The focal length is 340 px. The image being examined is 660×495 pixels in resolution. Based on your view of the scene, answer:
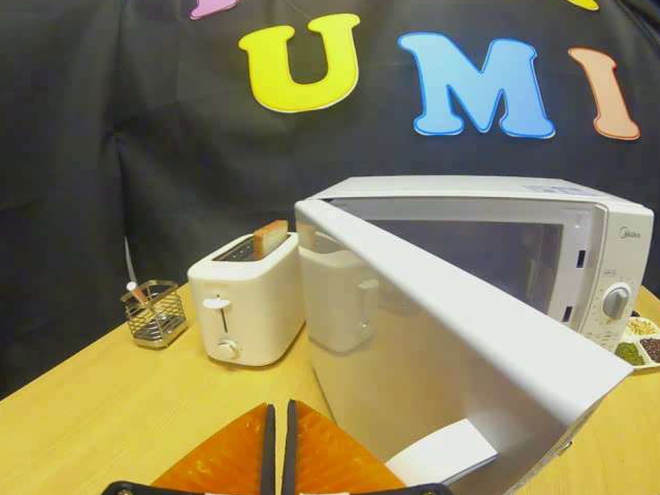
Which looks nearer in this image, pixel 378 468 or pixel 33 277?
pixel 378 468

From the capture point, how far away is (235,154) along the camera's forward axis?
799 millimetres

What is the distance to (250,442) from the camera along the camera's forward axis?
9.8 cm

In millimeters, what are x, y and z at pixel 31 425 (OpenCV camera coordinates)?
(-415, 283, 265)

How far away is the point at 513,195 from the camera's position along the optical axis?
290 mm

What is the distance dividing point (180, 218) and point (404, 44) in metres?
0.773

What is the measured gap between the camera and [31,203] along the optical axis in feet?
1.914

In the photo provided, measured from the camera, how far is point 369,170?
75.3 centimetres

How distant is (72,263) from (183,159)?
0.443 m

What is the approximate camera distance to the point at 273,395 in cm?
37.3

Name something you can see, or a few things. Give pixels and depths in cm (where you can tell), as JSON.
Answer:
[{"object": "wire holder", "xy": [155, 311]}, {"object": "white toaster", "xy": [245, 306], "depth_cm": 40.6}, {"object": "wooden table", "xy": [103, 415], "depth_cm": 32.2}, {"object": "round dial", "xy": [616, 301]}, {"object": "microwave", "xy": [547, 250], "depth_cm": 35.6}, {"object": "divided dish", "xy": [645, 342]}]

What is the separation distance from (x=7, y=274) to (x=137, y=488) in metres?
0.846

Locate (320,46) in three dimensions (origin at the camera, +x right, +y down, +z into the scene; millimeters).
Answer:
(-5, -563, 688)

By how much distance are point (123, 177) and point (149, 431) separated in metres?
0.840

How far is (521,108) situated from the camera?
618 mm

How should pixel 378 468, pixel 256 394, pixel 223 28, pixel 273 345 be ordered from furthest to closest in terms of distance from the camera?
pixel 223 28
pixel 273 345
pixel 256 394
pixel 378 468

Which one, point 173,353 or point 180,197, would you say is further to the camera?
point 180,197

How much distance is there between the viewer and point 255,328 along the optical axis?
0.417 m
